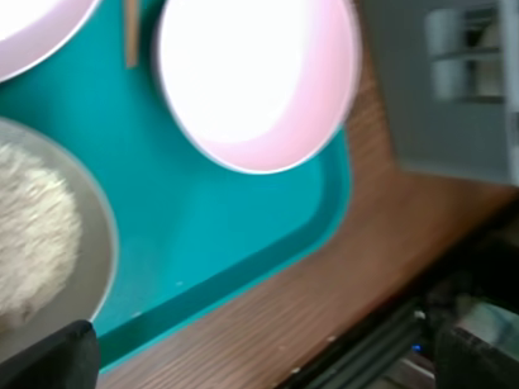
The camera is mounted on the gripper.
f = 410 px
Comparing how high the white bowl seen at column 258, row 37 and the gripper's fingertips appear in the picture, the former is higher.
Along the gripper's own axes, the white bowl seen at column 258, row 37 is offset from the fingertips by 0.6 cm left, 5.0 cm up and 19.3 cm forward.
